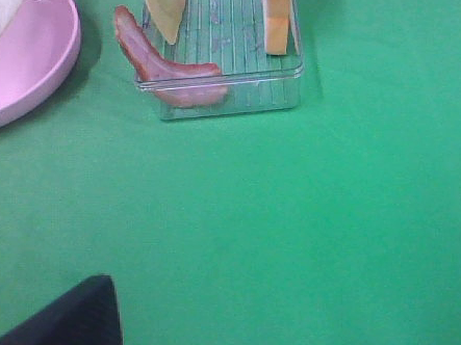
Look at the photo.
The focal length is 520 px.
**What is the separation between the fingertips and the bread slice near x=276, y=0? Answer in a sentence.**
The fingertips are 35.6 cm from the bread slice near x=276, y=0.

